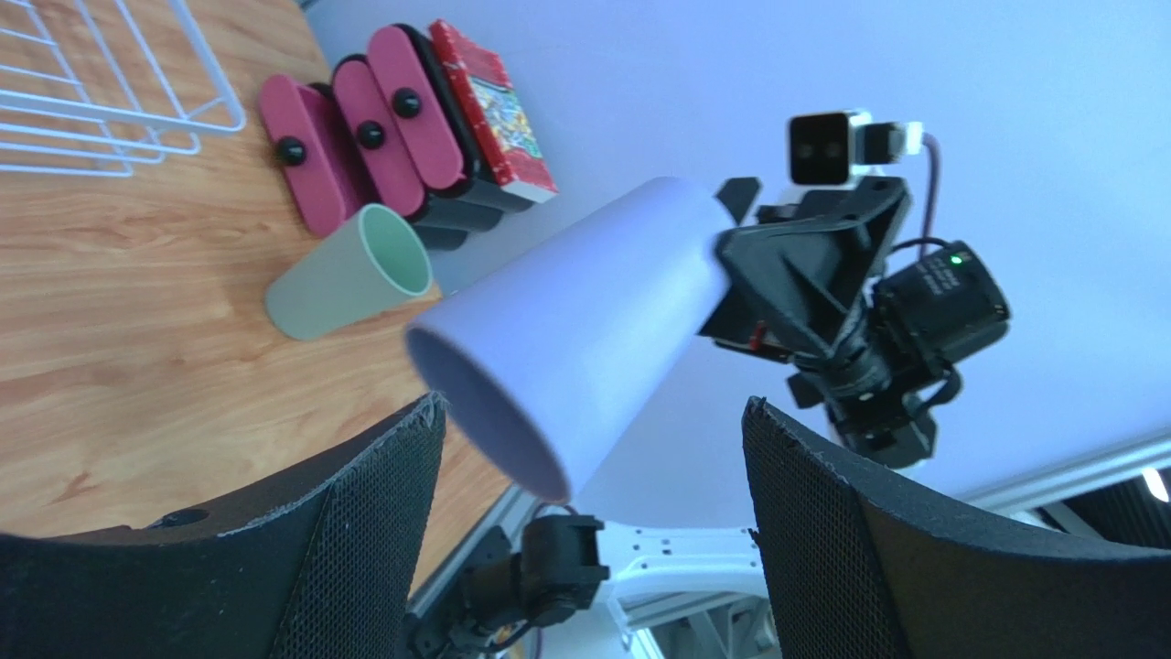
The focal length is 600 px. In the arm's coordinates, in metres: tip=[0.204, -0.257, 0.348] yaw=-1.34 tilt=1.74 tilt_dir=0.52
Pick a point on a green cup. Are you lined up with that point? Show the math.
Green cup: at (344, 275)
Spot straight below the gripper: below the picture
Gap right in the picture ≈ -0.009 m
Gap up in the picture ≈ 0.321 m
Picture right, in the arm's axes = (cos(yaw), sin(yaw)) = (cos(-1.34), sin(-1.34)) = (0.229, -0.973)
Picture up, in the arm's axes = (-sin(yaw), cos(yaw)) = (0.973, 0.229)
Move = gap right * picture right + gap up * picture up = -0.009 * (0.229, -0.973) + 0.321 * (0.973, 0.229) = (0.310, 0.082) m
Goal = tip + move = (0.204, -0.257) + (0.310, 0.082) = (0.514, -0.175) m
Length of the move = sqrt(0.310^2 + 0.082^2) = 0.321 m
Lined up (within 0.02 m)? 0.321 >= 0.02, so no
